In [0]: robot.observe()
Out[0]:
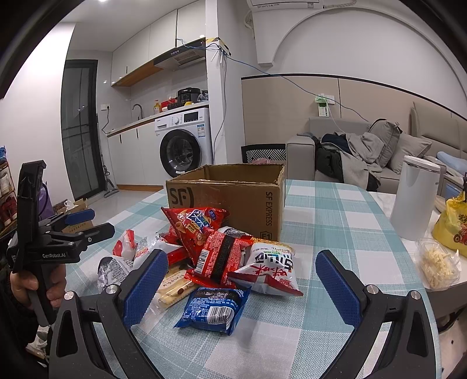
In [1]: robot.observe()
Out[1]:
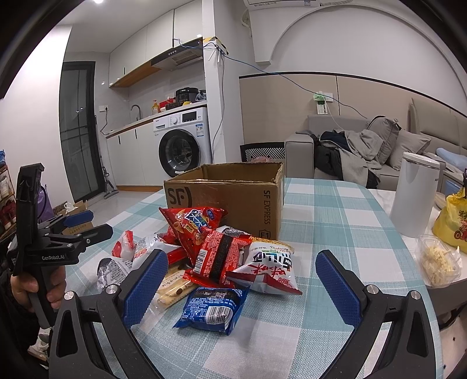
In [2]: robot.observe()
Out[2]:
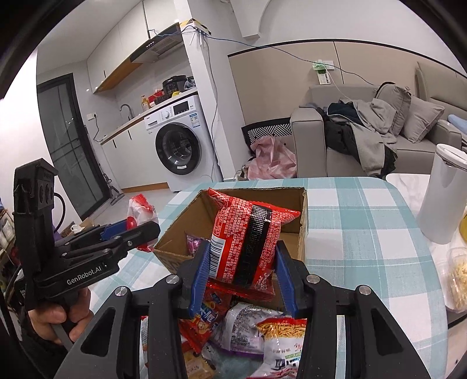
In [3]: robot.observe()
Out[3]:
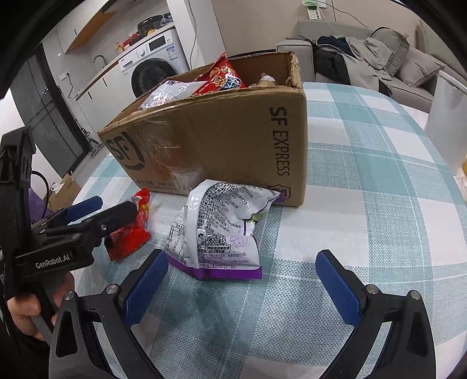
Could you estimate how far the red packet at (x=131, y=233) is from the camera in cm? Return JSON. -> {"estimate_cm": 16}
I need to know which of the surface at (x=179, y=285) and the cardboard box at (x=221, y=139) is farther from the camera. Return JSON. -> {"estimate": "surface at (x=179, y=285)"}
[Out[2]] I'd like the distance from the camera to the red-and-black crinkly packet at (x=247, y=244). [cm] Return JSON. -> {"estimate_cm": 11}
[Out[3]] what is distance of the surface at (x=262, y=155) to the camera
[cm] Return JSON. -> {"estimate_cm": 12}
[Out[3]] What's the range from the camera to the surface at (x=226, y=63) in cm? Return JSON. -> {"estimate_cm": 19}
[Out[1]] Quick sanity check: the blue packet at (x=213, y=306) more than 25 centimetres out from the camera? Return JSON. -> {"estimate": false}
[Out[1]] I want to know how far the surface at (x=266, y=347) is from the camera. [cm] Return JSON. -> {"estimate_cm": 14}
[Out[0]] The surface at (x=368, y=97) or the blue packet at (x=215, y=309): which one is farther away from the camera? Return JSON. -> {"estimate": "surface at (x=368, y=97)"}
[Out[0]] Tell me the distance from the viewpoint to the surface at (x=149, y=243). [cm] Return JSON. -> {"estimate_cm": 24}
